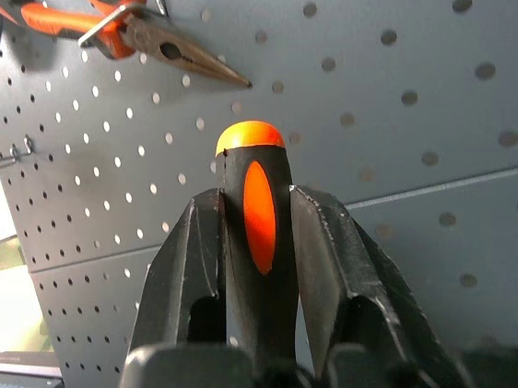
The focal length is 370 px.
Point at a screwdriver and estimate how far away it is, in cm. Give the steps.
Location: (253, 214)
Endpoints: (250, 121), (268, 360)
Size in the image = √((268 - 250)² + (360 - 121)²) = 240 px
Real size ≈ 6.5 cm
Depth = focal length × real size / size in the image = 370 × 6.5 / 240 = 10.0 cm
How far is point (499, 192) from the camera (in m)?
0.133
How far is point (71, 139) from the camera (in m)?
0.263
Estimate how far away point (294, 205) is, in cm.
9.5
